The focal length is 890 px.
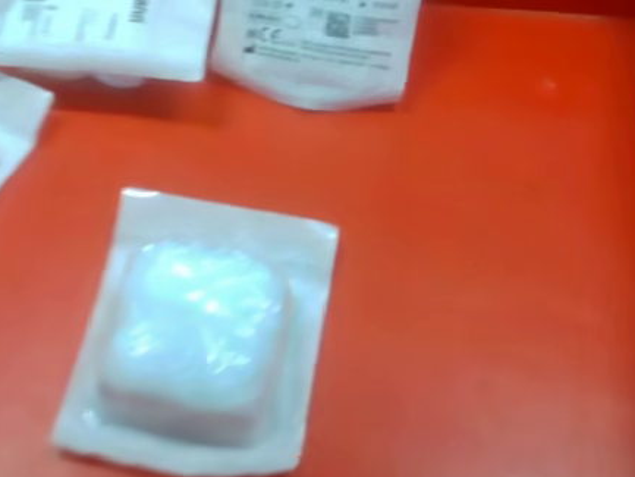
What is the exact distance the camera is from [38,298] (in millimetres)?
284

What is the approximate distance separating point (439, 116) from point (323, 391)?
4.56 inches

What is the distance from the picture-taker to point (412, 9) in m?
0.314

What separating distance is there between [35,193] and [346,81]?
0.116m

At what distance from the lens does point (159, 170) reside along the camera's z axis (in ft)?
1.023

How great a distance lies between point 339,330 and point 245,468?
54 mm

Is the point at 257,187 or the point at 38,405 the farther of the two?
the point at 257,187

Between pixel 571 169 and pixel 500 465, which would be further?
pixel 571 169

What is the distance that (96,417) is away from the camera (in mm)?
261

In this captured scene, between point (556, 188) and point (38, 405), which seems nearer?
point (38, 405)

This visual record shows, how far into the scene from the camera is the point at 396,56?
1.048 feet

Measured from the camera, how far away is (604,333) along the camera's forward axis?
290 millimetres

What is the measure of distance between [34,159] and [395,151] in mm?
128

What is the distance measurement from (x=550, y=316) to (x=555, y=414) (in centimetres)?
3.3

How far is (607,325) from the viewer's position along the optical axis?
0.292 m

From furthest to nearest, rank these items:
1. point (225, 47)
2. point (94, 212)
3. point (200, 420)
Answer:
point (225, 47)
point (94, 212)
point (200, 420)

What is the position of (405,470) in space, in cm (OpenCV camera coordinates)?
(2.6, 6.8, 26.4)

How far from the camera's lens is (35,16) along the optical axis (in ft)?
1.018

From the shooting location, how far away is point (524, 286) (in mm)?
297

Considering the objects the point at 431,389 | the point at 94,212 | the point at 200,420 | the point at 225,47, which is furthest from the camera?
the point at 225,47

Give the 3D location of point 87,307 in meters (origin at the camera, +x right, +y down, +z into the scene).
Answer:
(-0.074, 0.022, 0.284)

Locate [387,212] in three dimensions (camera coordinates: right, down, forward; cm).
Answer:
(2.4, -0.9, 30.9)

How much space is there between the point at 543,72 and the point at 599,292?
0.305 ft
